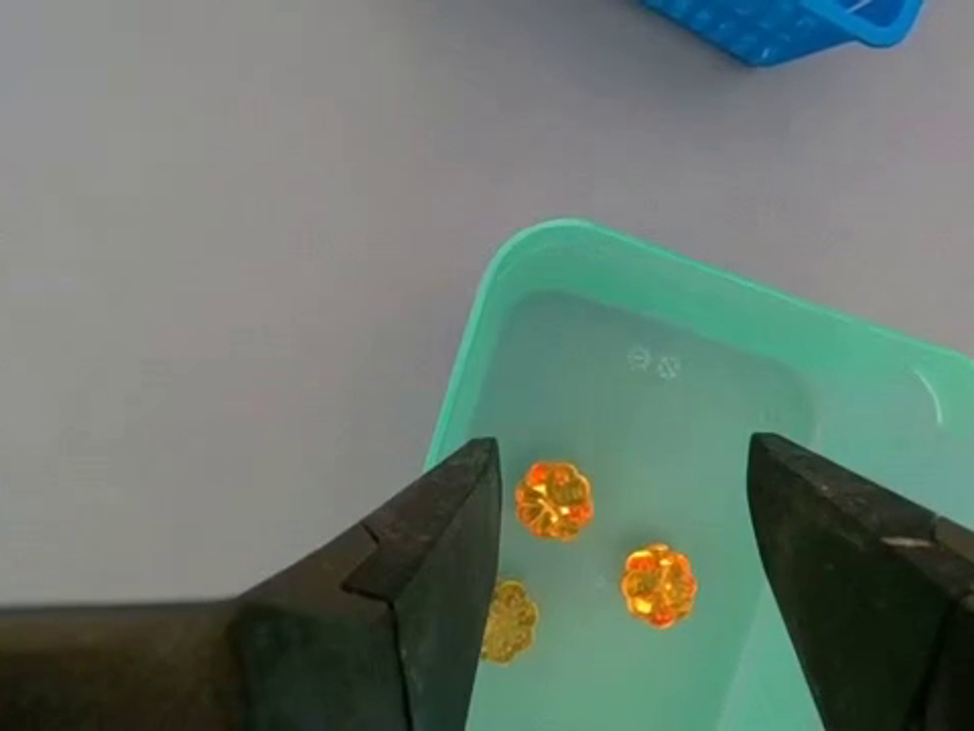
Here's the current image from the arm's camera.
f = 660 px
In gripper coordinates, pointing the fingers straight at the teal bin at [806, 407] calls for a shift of 7 cm right and 3 cm down.
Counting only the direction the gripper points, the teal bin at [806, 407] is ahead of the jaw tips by 10 cm.
